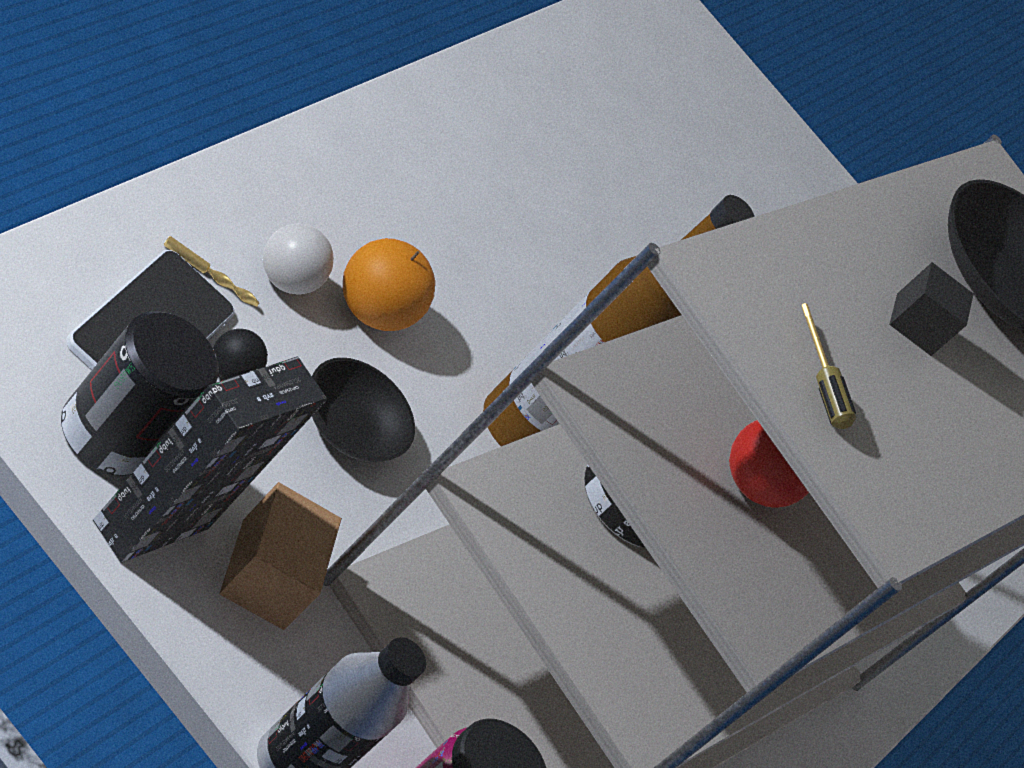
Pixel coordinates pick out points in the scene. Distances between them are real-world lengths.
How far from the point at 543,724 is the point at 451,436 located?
27.1cm

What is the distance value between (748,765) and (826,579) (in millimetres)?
329

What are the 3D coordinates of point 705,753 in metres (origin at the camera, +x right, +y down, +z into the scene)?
(0.152, 0.291, 2.094)

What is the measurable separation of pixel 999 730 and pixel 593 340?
1976 mm

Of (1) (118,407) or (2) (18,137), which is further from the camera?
(2) (18,137)

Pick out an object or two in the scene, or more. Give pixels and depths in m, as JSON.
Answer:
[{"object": "block", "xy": [931, 309], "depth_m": 1.811}]

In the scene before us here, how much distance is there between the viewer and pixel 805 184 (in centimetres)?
267.9

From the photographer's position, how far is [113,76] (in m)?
3.60

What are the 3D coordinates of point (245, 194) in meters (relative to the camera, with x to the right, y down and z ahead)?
(-0.219, -0.156, 2.186)

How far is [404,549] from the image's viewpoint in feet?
6.67

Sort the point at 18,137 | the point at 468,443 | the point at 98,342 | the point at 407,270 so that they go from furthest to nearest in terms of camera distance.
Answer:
the point at 18,137, the point at 407,270, the point at 98,342, the point at 468,443

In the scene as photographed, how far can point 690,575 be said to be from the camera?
5.818 feet

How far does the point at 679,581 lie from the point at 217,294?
50.6 cm

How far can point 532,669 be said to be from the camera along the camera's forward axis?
203.8cm

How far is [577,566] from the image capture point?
1925 mm

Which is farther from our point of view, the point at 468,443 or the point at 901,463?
the point at 468,443

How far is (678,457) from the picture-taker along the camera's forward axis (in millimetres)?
1838

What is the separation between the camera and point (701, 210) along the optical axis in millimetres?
2548
